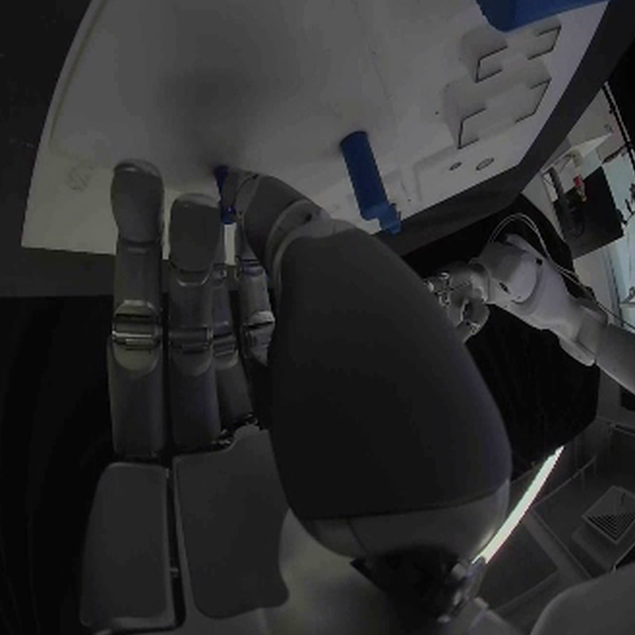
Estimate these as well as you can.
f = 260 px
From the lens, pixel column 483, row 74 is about 0.095 metres away.
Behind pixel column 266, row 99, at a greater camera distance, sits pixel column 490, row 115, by 0.040 metres.
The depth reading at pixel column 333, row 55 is 0.075 metres.
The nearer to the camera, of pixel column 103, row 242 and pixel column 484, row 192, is pixel column 103, row 242.
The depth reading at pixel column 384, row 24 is 0.076 metres.
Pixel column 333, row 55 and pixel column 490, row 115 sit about 0.120 metres from each other.
